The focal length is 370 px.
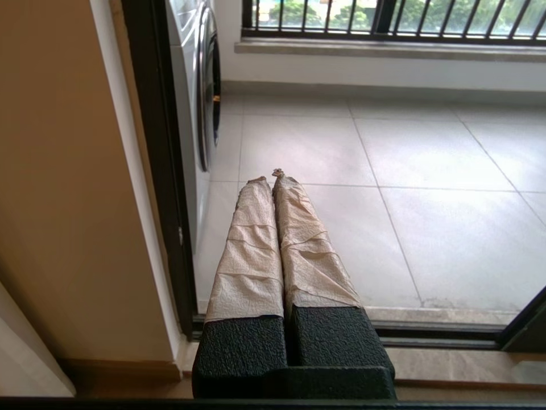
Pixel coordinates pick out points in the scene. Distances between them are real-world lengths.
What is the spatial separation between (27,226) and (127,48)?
31.7 centimetres

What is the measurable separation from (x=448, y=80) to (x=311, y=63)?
0.723 meters

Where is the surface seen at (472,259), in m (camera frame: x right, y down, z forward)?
(0.648, 0.178, 1.284)

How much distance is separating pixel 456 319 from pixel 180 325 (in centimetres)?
76.5

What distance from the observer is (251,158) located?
5.379 feet

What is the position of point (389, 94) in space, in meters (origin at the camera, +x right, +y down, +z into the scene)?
(0.625, -0.603, 2.103)

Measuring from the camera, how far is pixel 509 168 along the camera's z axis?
5.549 feet

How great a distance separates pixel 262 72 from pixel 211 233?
1120mm

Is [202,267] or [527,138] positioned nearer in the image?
[202,267]

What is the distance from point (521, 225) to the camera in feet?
4.678

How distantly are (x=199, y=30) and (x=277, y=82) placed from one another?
118.6 cm

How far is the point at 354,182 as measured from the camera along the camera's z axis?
1.553 m

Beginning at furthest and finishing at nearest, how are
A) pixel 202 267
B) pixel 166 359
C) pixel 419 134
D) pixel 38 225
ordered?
1. pixel 419 134
2. pixel 202 267
3. pixel 166 359
4. pixel 38 225

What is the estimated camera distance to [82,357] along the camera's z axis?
2.793 feet

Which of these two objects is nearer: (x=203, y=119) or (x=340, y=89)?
(x=203, y=119)

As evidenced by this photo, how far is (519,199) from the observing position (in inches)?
60.54

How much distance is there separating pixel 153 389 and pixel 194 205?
1.608 feet

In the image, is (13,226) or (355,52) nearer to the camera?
(13,226)

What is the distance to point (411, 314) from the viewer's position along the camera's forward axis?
1095 mm

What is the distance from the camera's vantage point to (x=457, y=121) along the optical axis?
6.413ft

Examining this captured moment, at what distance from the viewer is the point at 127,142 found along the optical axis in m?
0.469

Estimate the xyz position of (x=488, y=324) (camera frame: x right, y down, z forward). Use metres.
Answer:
(0.592, 0.331, 1.086)

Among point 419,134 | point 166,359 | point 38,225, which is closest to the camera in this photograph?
point 38,225
